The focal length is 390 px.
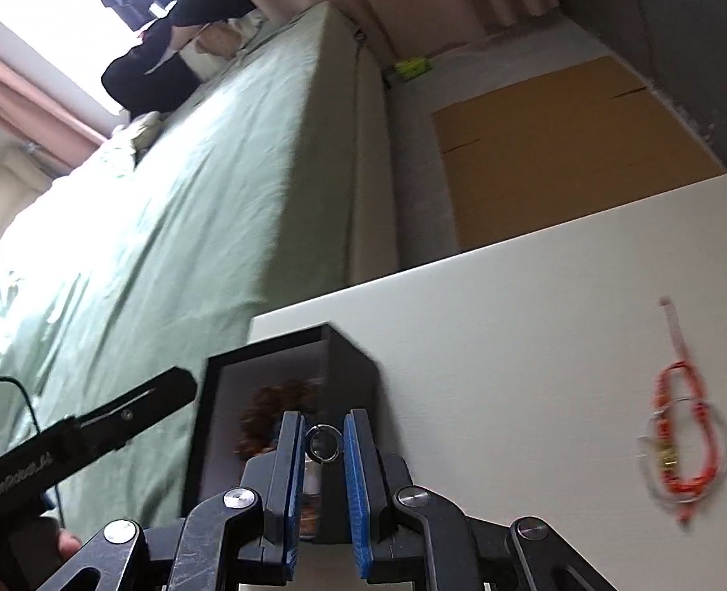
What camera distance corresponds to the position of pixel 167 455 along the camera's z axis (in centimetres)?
30.5

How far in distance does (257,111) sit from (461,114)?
2.166 feet

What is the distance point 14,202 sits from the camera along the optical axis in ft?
5.108

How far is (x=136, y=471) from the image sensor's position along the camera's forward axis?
320 millimetres

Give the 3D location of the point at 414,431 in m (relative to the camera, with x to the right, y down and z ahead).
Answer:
(0.030, 0.077, 0.212)

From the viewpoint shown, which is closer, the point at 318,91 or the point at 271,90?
the point at 318,91

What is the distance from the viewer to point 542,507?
15.3cm

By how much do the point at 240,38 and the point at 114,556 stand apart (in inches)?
68.62

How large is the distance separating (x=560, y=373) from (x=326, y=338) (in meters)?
0.126

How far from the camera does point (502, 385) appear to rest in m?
0.199

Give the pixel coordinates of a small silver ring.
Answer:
(323, 441)

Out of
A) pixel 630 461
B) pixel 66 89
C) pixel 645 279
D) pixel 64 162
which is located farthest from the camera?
pixel 64 162

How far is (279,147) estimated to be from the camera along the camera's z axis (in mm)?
549

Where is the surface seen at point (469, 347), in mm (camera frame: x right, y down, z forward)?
(62, 30, 222)

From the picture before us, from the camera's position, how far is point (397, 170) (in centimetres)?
110.1

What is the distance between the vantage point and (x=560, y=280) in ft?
0.690

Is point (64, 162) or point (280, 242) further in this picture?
point (64, 162)

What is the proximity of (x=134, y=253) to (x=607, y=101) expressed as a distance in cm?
120.5

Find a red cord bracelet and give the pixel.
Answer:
(686,433)
